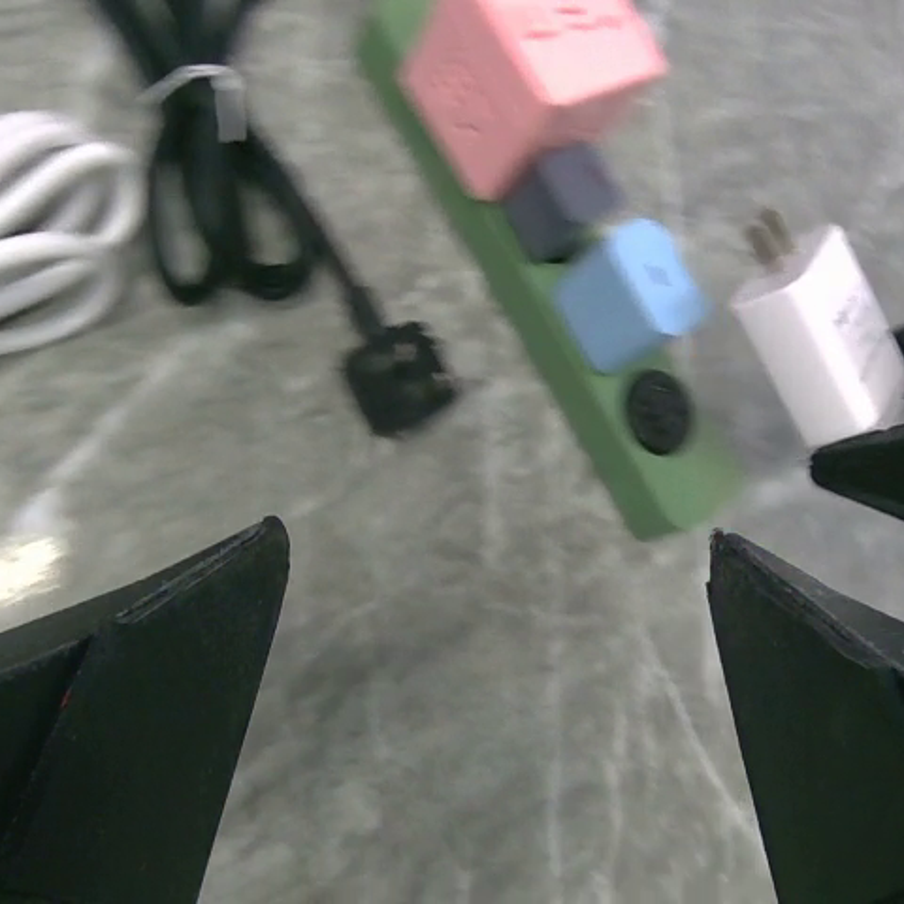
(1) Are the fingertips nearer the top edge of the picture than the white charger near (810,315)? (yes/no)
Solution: no
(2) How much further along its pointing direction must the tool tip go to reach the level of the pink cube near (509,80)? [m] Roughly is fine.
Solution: approx. 0.17 meters
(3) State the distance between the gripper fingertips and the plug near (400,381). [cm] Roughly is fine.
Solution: approx. 13 centimeters
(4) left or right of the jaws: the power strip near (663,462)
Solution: right
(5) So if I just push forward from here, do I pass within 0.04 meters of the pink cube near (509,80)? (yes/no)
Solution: yes
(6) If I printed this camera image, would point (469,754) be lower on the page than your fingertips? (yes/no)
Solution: yes
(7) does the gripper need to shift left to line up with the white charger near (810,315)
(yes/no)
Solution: no
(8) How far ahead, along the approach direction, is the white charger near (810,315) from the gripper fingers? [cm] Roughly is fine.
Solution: approx. 8 centimeters
